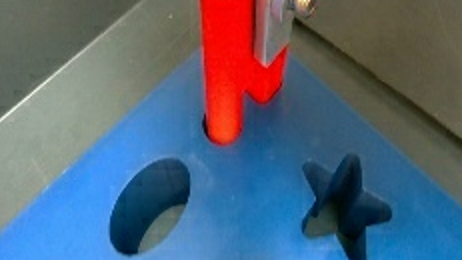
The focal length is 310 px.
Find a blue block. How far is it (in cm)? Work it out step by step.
Position in the image: (71, 253)
Edges: (37, 199), (451, 199)
Size in pixels = 451 - 37 = 414 px
Physical size ≈ 21.4 cm
Depth = focal length × physical size / size in pixels = 310 × 21.4 / 414 = 16.0 cm
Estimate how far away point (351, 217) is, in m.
0.18
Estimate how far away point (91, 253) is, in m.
0.15
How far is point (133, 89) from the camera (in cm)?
25.7
